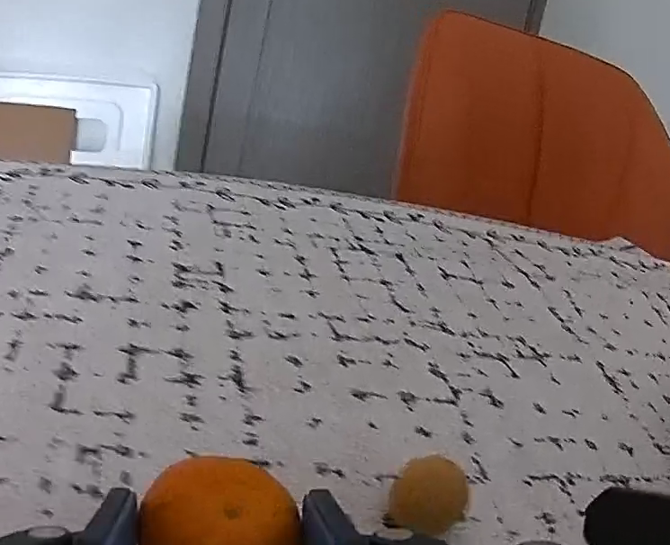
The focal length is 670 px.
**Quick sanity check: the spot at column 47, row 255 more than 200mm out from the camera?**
yes

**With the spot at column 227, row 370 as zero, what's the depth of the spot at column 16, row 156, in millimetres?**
around 1222mm

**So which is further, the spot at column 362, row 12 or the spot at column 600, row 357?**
the spot at column 362, row 12

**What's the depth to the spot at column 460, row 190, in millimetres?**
around 714mm

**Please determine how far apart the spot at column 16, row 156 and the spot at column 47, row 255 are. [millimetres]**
around 1359mm

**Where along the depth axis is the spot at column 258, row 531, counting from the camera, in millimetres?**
around 128mm

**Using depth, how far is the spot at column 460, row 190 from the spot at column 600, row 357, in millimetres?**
around 387mm

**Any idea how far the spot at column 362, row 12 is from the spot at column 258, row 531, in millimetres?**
around 1632mm

